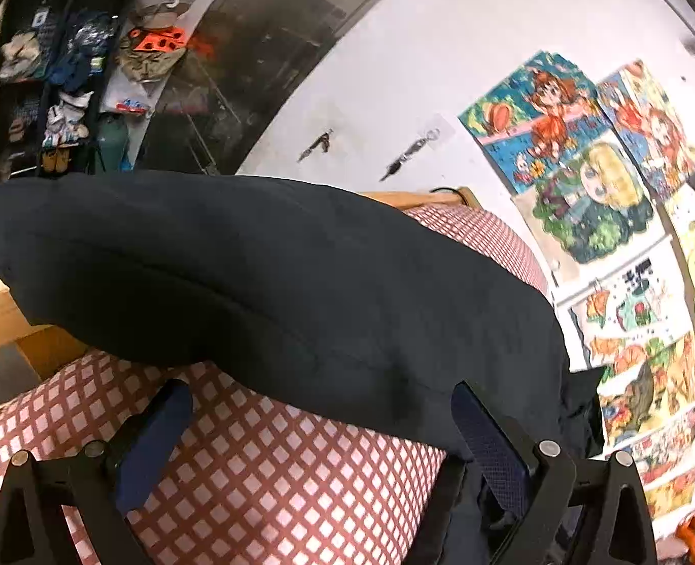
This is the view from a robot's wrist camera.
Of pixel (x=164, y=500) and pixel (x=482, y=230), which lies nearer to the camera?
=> pixel (x=164, y=500)
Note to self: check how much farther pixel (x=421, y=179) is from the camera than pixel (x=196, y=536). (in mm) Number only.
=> 703
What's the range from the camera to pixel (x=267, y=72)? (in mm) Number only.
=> 943
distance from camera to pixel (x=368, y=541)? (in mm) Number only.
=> 109
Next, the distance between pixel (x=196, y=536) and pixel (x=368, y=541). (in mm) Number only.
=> 81
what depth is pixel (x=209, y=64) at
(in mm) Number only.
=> 1083
